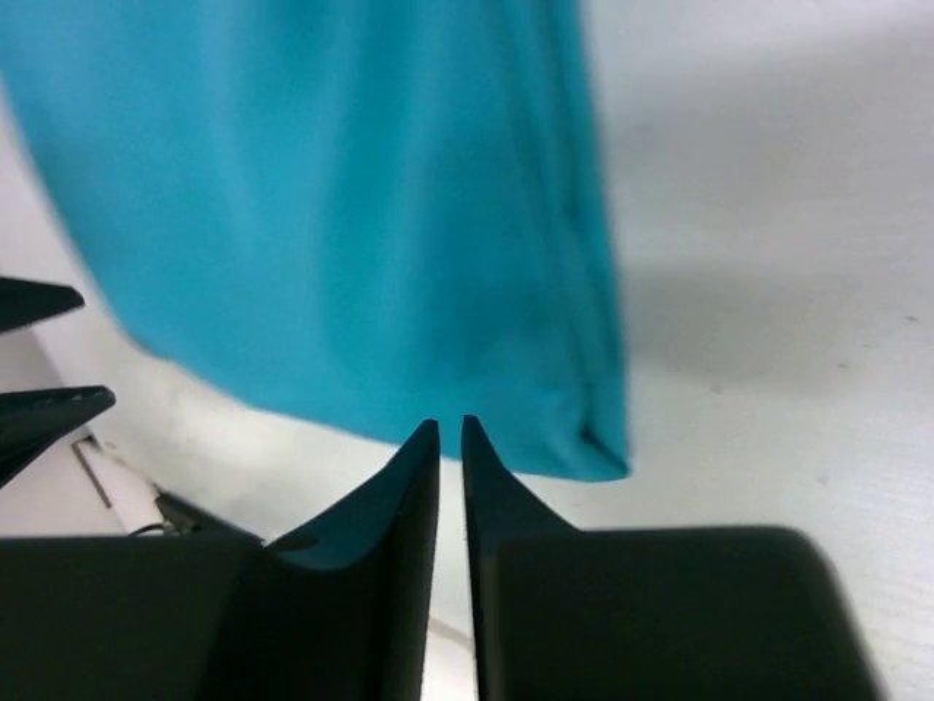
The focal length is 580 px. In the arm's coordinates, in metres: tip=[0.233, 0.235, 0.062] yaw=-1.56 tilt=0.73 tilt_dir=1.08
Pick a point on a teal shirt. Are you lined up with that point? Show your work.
Teal shirt: at (321, 205)
Going straight down, the gripper lands at: (518, 376)
Error right in the image ≈ -0.064 m
Error up in the image ≈ 0.044 m
Image right, in the arm's axes = (cos(yaw), sin(yaw)) = (cos(-1.56), sin(-1.56)) = (0.011, -1.000)
Image up, in the arm's axes = (-sin(yaw), cos(yaw)) = (1.000, 0.011)
Move = error right · image right + error up · image up = -0.064 · (0.011, -1.000) + 0.044 · (1.000, 0.011) = (0.043, 0.064) m
Target = tip + move = (0.233, 0.235) + (0.043, 0.064) = (0.276, 0.299) m
Distance to move = √(0.043² + 0.064²) = 0.077 m
Lined up (within 0.02 m)? 0.077 ≥ 0.02, so no
